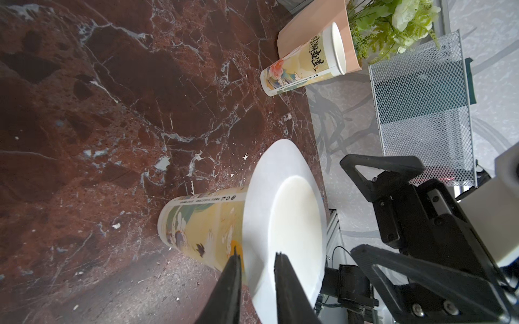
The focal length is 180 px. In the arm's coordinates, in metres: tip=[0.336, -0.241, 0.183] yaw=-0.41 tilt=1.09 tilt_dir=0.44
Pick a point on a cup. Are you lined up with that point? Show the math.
Cup: pixel (202, 225)
Going straight down, the gripper lands at: (258, 264)
Gap right in the image ≈ 0.015 m, ignoring height (the point only appears left of the landing spot because of the viewpoint)
Gap up in the image ≈ 0.016 m
Image right, in the arm's axes = (cos(yaw), sin(yaw)) = (cos(-0.41), sin(-0.41)) = (0.917, -0.399)
Image up, in the arm's axes = (-sin(yaw), cos(yaw)) = (0.399, 0.917)
Move = gap right × image right + gap up × image up = 0.015 × (0.917, -0.399) + 0.016 × (0.399, 0.917) = (0.020, 0.009) m
Target = tip + move = (0.336, -0.241) + (0.020, 0.009) = (0.356, -0.232) m
Length of the move = √(0.020² + 0.009²) = 0.022 m
Lined up (within 0.02 m)? 0.022 ≥ 0.02, so no
